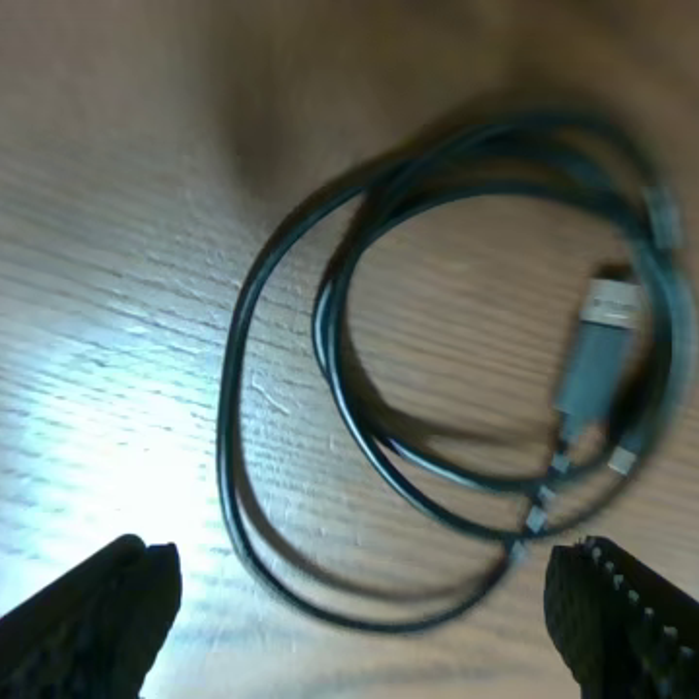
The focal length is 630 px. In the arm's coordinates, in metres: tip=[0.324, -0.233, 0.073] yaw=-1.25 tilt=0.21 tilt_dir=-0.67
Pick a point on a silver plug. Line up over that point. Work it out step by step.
Silver plug: at (591, 379)
Where the gripper would land: (309, 376)
Offset right in the picture ≈ 0.077 m
Offset up in the picture ≈ -0.002 m
Picture right, in the arm's axes = (cos(yaw), sin(yaw)) = (cos(-1.25), sin(-1.25)) = (0.315, -0.949)
Picture up, in the arm's axes = (-sin(yaw), cos(yaw)) = (0.949, 0.315)
Move = offset right × picture right + offset up × picture up = 0.077 × (0.315, -0.949) + (-0.002) × (0.949, 0.315) = (0.022, -0.074) m
Goal = tip + move = (0.324, -0.233) + (0.022, -0.074) = (0.346, -0.307) m
Length of the move = √(0.022² + (-0.074)²) = 0.077 m
Lined up already (within 0.02 m)? 0.077 ≥ 0.02, so no
